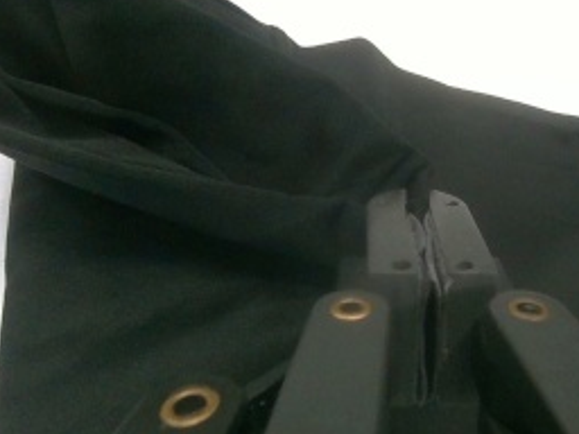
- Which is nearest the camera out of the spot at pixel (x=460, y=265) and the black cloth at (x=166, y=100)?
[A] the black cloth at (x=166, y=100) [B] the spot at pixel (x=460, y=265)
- [B] the spot at pixel (x=460, y=265)
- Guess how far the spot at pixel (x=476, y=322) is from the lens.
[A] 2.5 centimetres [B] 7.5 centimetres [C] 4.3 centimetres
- [B] 7.5 centimetres
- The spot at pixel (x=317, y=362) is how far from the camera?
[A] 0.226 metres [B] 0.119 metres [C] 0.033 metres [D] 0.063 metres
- [D] 0.063 metres
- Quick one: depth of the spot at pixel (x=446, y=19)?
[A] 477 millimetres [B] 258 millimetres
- [B] 258 millimetres
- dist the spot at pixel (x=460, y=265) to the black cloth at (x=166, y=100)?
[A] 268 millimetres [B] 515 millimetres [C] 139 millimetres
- [C] 139 millimetres
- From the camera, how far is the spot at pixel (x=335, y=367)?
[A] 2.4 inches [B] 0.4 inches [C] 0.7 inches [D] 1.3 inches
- [A] 2.4 inches
